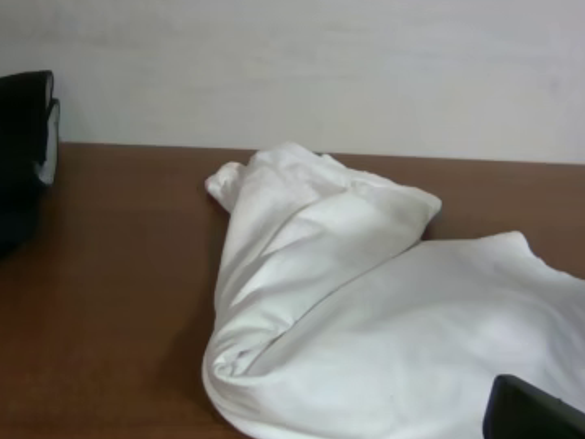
When point [350, 132] and point [197, 30] are compared by camera distance, the farther is point [350, 132].
Ranking point [41, 96] and point [506, 342] by depth, the farther comes out as point [41, 96].
